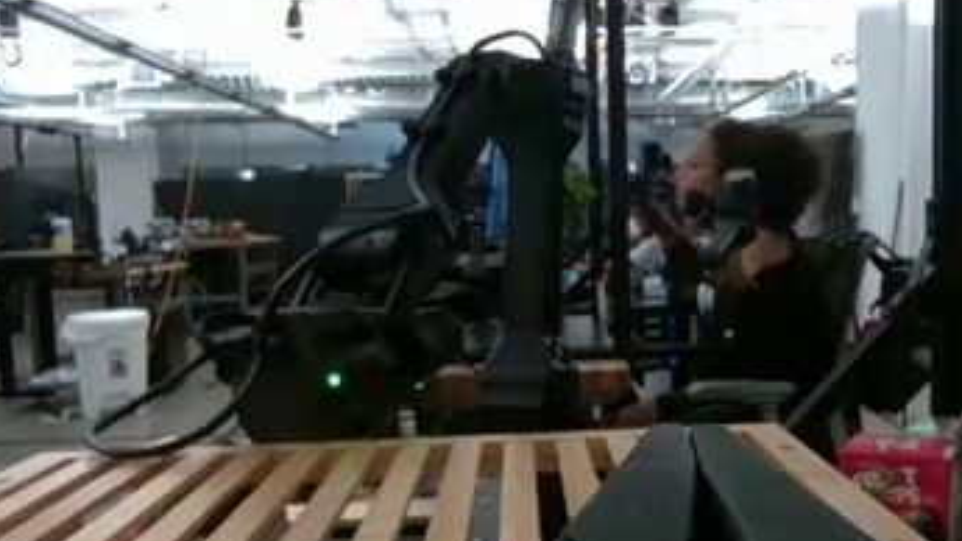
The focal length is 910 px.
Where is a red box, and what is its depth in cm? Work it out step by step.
Position in the image: (902, 469)
Edge pixels: (865, 433), (958, 505)
Size in the image = sqrt((958 - 865)^2 + (505 - 433)^2) = 118 px
True size: about 7.7 cm
Depth = focal length * true size / size in the image = 910 * 7.7 / 118 = 59.4 cm
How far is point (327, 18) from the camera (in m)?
5.041
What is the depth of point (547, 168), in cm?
73.1
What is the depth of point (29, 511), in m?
0.364
